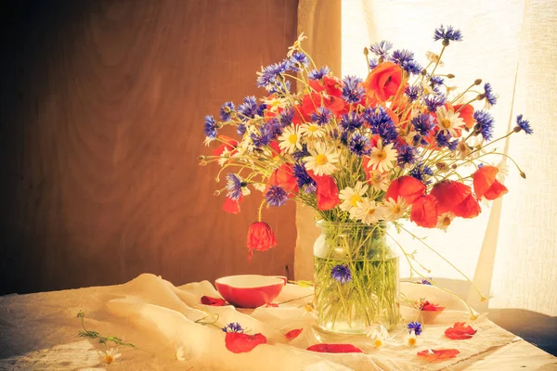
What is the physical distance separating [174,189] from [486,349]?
3.84ft

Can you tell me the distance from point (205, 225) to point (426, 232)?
737 mm

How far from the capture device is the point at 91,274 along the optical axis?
1.75 metres

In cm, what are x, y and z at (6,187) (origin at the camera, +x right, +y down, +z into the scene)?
(-85, 1, 168)

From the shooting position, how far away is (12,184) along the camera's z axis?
168 centimetres

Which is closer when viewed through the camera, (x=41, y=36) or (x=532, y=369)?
(x=532, y=369)

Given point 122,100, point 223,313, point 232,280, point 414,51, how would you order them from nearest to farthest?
1. point 223,313
2. point 232,280
3. point 414,51
4. point 122,100

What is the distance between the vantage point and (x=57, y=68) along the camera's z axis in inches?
66.7

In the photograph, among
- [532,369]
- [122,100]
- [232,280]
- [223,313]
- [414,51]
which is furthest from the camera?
[122,100]

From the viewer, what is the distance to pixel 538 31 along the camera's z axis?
51.1 inches

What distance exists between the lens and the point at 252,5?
1.81 m

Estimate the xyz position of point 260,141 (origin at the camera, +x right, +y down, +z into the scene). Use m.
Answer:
(-0.03, -0.07, 0.85)

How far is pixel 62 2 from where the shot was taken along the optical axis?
1.68 meters

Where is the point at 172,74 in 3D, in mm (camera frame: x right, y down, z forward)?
(-351, -367, 1770)

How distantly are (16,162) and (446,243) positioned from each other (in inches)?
51.9

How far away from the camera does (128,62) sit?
5.71ft

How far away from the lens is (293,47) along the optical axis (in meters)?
0.92

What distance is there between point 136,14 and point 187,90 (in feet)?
0.96

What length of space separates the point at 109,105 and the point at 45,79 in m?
0.21

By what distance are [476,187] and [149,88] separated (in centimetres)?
125

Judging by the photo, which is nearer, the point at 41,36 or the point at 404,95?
the point at 404,95

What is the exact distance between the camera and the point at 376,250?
89 cm
